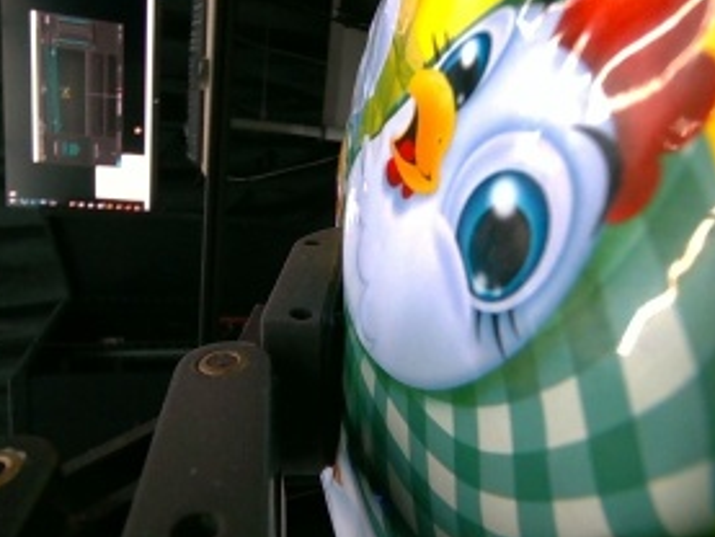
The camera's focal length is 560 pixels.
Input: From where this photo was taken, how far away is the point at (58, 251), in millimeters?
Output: about 1666 millimeters
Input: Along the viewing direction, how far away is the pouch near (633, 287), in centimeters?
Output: about 5.1 centimeters
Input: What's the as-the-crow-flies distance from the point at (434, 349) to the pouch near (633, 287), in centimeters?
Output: about 2.9 centimeters
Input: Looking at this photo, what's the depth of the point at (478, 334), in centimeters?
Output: about 6.7 centimeters
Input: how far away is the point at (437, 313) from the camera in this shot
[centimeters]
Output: about 7.3 centimeters
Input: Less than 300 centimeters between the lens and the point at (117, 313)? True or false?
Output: true
